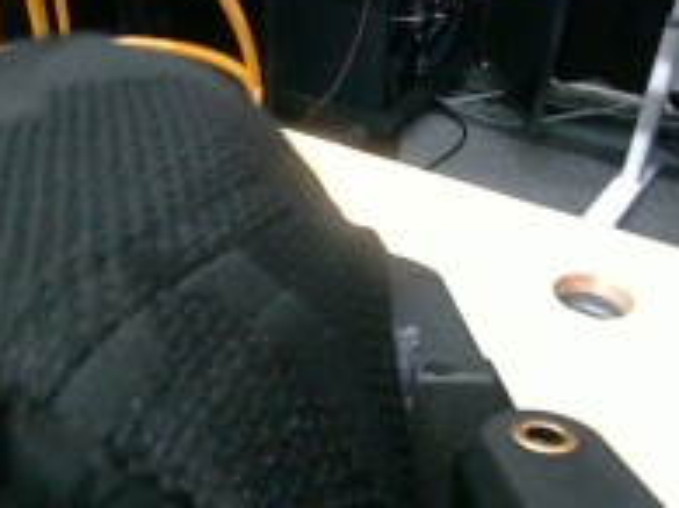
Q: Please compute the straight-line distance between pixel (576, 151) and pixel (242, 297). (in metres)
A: 2.05 metres
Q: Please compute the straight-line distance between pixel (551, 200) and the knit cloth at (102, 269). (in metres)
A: 1.81 metres
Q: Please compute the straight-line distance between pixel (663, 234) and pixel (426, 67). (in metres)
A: 0.79 metres
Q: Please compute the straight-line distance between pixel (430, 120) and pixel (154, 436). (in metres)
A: 2.14 metres
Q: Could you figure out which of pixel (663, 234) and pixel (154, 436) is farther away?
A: pixel (663, 234)
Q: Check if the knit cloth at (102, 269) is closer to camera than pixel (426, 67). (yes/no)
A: yes
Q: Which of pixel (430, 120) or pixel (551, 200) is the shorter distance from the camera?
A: pixel (551, 200)
